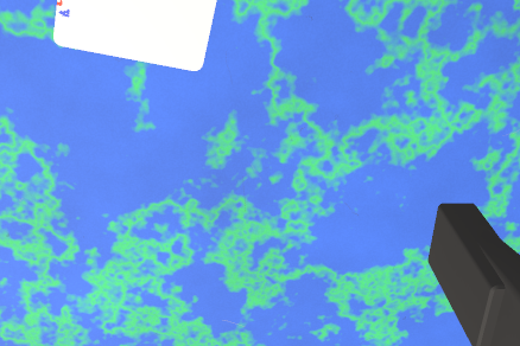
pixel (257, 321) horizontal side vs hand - right
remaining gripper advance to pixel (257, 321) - 87 mm
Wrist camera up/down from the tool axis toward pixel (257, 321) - down
